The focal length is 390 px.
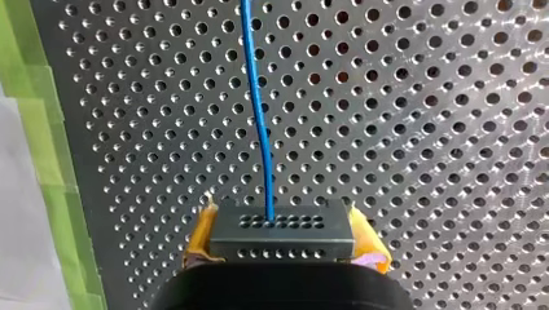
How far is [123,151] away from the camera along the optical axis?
1.096 feet

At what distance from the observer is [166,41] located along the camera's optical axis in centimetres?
29.1

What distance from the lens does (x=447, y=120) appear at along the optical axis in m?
0.278

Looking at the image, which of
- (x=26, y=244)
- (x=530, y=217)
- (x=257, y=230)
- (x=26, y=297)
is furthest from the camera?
(x=26, y=297)

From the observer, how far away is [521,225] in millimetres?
300

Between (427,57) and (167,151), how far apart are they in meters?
0.212

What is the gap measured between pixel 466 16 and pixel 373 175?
0.126 metres

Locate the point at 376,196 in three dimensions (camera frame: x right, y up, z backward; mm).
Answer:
(80, -25, -311)

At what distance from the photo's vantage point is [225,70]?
29.2 cm

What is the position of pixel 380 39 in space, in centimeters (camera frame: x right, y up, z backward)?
(7.0, 8.6, -26.5)

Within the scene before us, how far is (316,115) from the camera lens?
0.293 m

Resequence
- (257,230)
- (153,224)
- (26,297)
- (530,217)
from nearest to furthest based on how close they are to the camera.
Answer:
(257,230)
(530,217)
(153,224)
(26,297)

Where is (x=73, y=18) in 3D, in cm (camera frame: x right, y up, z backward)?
(-15.4, 11.2, -29.6)

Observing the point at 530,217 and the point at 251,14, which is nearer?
the point at 251,14

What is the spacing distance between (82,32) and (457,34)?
271 mm

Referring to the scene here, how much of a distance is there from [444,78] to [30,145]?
0.347m

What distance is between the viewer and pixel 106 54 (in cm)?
30.3

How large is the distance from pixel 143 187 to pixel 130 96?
8.2 cm

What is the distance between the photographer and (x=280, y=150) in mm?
309

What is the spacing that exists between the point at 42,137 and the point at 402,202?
1.023 ft

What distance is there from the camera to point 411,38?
0.262 meters

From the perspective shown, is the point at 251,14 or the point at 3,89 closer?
the point at 251,14

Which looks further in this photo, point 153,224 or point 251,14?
point 153,224
